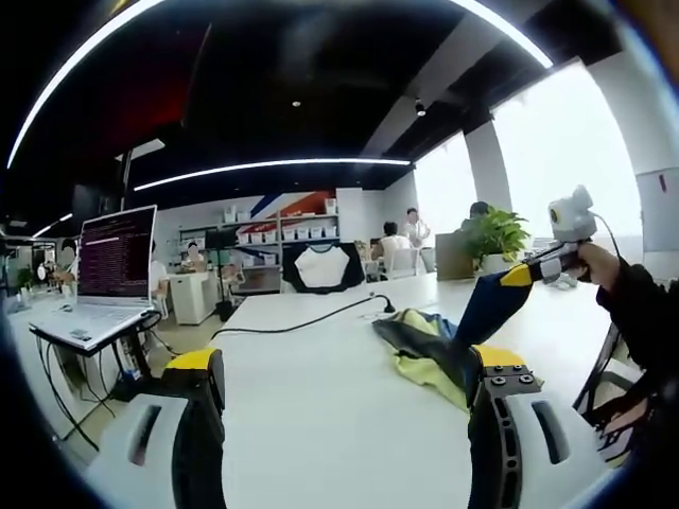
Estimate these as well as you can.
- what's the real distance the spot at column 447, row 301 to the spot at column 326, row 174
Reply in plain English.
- It's about 498cm.
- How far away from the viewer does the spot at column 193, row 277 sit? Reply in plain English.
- It's about 281cm away.
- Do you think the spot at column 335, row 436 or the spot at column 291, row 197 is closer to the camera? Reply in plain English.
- The spot at column 335, row 436, it seems.
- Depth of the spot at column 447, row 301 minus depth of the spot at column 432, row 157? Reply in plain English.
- Looks like -308cm.
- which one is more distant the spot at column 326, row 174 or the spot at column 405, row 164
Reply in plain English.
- The spot at column 326, row 174 is more distant.
